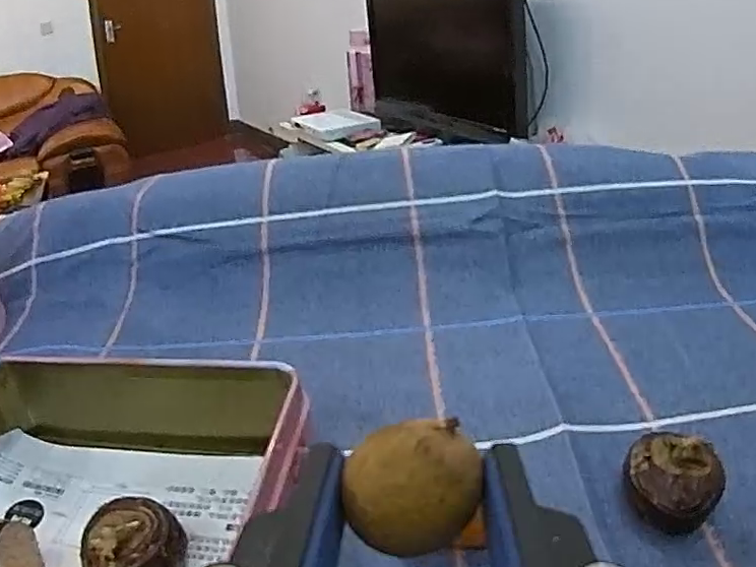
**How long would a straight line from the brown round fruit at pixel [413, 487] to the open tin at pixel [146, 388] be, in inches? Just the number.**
6.2

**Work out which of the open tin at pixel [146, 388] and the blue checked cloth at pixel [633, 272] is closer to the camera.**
open tin

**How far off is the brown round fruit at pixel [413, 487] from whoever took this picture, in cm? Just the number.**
10.4

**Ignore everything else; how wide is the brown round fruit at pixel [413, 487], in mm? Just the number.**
25

